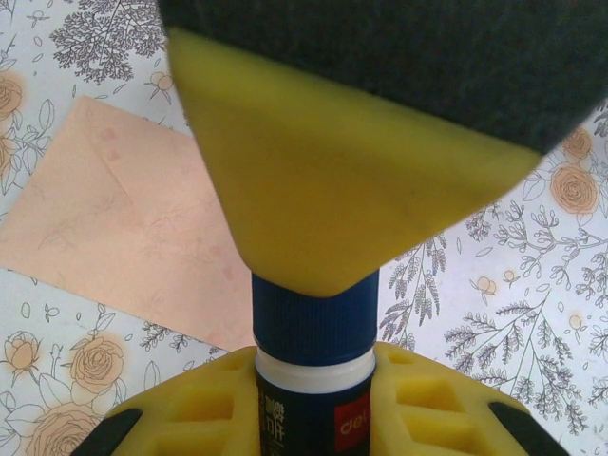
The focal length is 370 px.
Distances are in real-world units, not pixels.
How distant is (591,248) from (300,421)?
283mm

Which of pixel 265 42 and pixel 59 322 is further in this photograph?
pixel 59 322

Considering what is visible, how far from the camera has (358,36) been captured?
0.090 ft

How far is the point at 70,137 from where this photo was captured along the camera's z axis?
0.224 meters

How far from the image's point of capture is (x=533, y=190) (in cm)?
26.6

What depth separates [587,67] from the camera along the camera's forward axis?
0.087 feet

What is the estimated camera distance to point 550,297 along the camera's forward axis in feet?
0.815

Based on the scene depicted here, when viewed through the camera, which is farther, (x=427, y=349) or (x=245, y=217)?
(x=427, y=349)

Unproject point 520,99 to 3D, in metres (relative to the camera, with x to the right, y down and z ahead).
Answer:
(0.016, -0.010, 0.028)

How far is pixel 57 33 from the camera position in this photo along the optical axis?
0.239 meters

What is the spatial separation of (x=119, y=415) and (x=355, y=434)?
43mm

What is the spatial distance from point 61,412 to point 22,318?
55mm

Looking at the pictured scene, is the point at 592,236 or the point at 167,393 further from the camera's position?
the point at 592,236

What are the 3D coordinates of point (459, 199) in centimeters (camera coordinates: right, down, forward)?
(1.3, -0.3, 3.2)

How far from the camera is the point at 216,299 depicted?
0.215 meters

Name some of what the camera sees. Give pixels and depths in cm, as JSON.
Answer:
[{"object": "glue stick", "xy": [313, 423], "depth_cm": 6.7}, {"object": "envelope", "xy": [124, 218], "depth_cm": 21.7}]

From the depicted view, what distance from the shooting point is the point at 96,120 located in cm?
22.9
